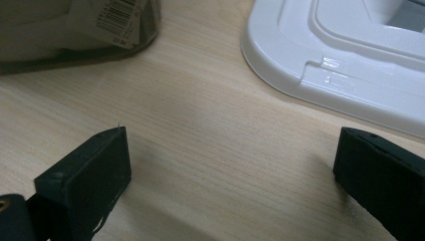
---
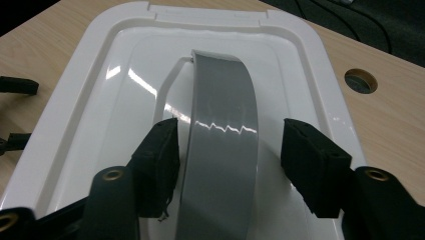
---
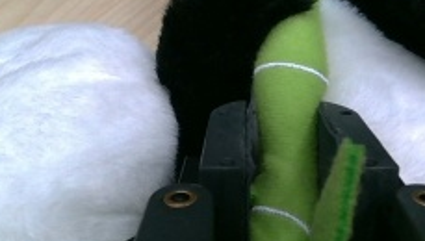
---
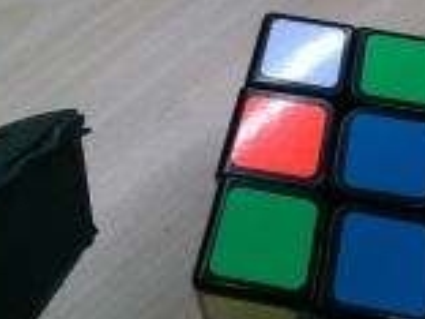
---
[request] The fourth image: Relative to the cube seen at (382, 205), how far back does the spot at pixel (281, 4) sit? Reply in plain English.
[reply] 0.095 meters behind.
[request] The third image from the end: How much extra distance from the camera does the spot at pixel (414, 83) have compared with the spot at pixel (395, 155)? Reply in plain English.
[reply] 0.055 meters.
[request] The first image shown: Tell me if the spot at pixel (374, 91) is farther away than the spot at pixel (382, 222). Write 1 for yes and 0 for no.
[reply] 1
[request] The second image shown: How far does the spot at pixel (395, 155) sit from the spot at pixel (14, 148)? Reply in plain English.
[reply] About 0.470 meters, straight-line.
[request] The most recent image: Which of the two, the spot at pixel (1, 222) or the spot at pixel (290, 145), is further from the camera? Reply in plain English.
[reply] Probably the spot at pixel (290, 145).
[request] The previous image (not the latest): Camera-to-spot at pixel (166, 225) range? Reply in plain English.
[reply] 0.064 meters or so.
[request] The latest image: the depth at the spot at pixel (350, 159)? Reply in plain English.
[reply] Looks like 0.099 meters.
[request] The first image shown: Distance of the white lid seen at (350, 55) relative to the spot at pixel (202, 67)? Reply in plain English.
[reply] Approximately 0.081 meters.
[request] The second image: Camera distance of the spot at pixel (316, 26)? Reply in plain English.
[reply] The camera is 0.396 meters from the spot at pixel (316, 26).
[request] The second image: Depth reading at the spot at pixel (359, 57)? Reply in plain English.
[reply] I'd estimate 0.360 meters.
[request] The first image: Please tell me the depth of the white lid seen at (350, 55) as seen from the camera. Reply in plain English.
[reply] 0.118 meters.
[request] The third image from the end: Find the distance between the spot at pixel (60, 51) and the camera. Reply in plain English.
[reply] Its depth is about 0.364 meters.
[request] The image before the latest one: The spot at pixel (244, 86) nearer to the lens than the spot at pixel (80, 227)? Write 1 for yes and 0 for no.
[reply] 0
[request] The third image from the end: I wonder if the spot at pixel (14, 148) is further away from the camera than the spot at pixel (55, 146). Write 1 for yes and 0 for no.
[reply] 1
